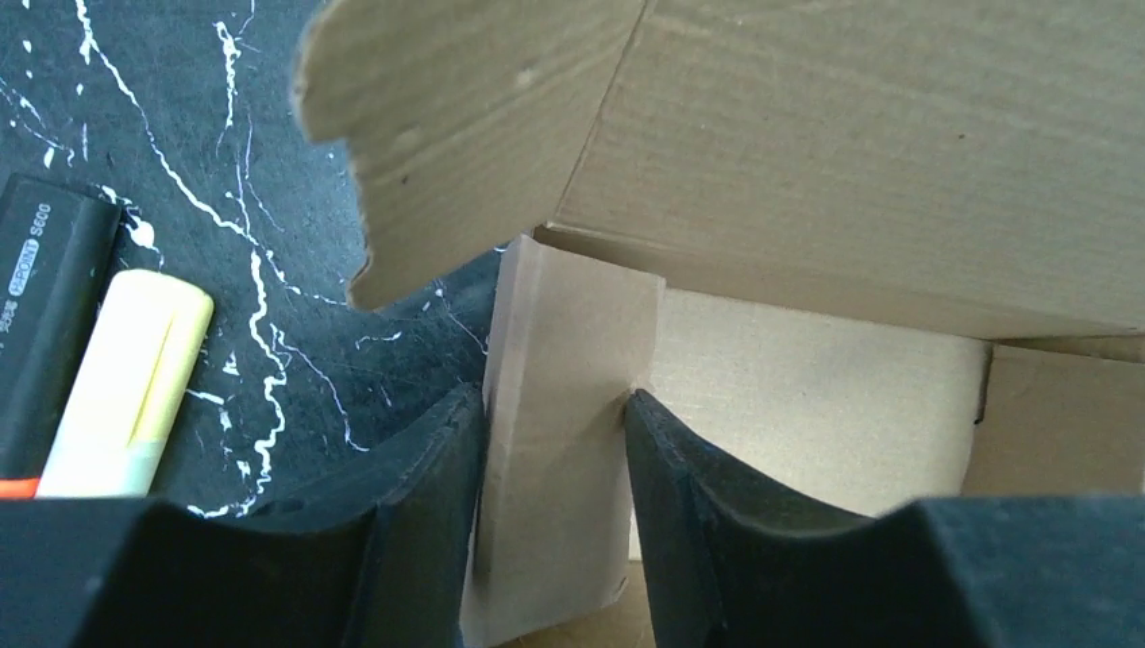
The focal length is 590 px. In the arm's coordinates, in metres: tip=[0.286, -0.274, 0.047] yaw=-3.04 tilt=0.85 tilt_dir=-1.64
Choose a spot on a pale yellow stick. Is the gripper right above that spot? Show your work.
Pale yellow stick: at (130, 377)
Spot straight below the gripper: (552, 398)
Offset right in the image: about -0.105 m
Offset up in the image: about 0.007 m
Image right, in the arm's axes = (cos(yaw), sin(yaw)) = (cos(-3.04), sin(-3.04)) = (-0.995, -0.101)
Image up, in the arm's axes = (-sin(yaw), cos(yaw)) = (0.101, -0.995)
Move = offset right * image right + offset up * image up = -0.105 * (-0.995, -0.101) + 0.007 * (0.101, -0.995) = (0.105, 0.004) m
New position = tip + move = (0.286, -0.274) + (0.105, 0.004) = (0.391, -0.270) m
Distance to move = sqrt(0.105^2 + 0.004^2) = 0.105 m
Lined up (within 0.02 m)? 0.105 >= 0.02, so no
